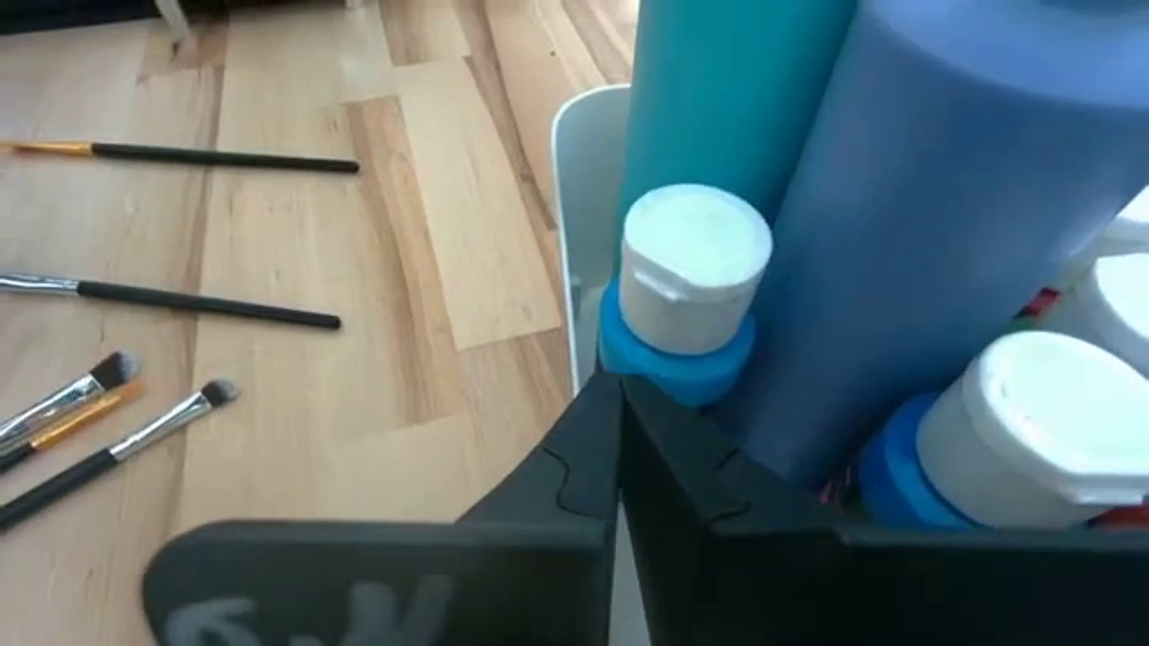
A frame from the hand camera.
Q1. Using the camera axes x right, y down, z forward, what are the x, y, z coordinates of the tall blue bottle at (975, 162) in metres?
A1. [0.056, -0.022, 0.079]

